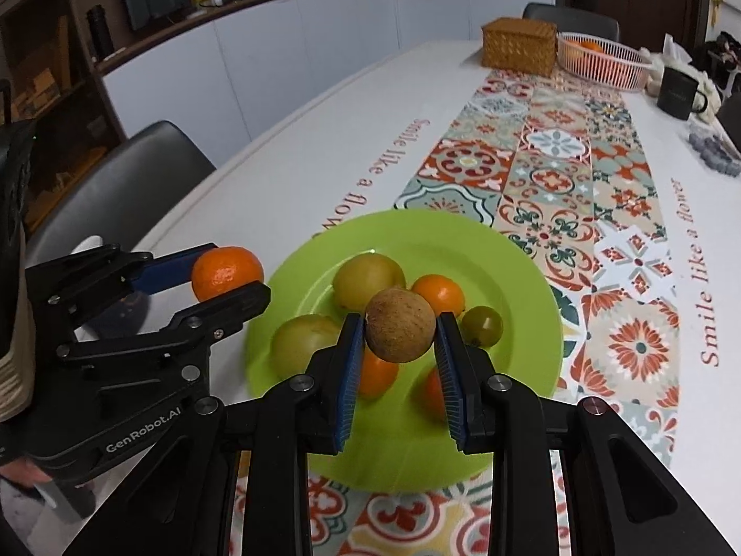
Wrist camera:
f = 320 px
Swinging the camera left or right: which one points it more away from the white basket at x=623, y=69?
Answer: Left
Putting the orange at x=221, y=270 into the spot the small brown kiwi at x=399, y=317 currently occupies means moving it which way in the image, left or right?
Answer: Right
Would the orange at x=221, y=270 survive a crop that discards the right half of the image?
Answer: Yes
